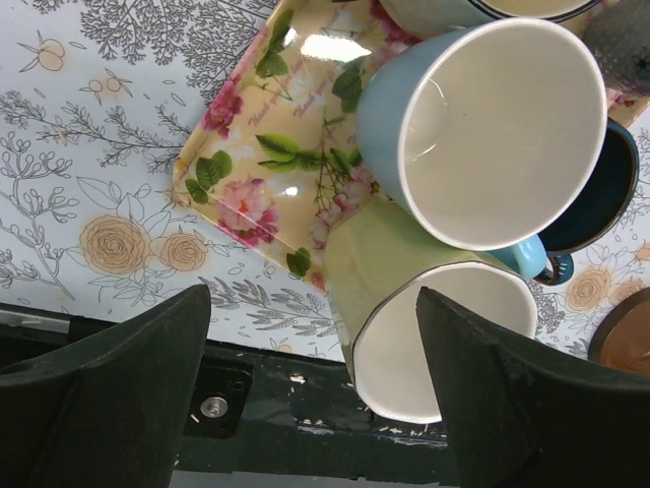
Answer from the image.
1. Someone told to hand over the left one of the cream mug at (x=382, y=256) and the light blue cup at (x=483, y=192), as seen in this photo, gives the cream mug at (x=382, y=256). Was that wrong?
No.
2. Pulling a string tight with the cream mug at (x=382, y=256) as the anchor and the light blue cup at (x=483, y=192) as the far end, which way does it stretch in the image, left or right?
Right.
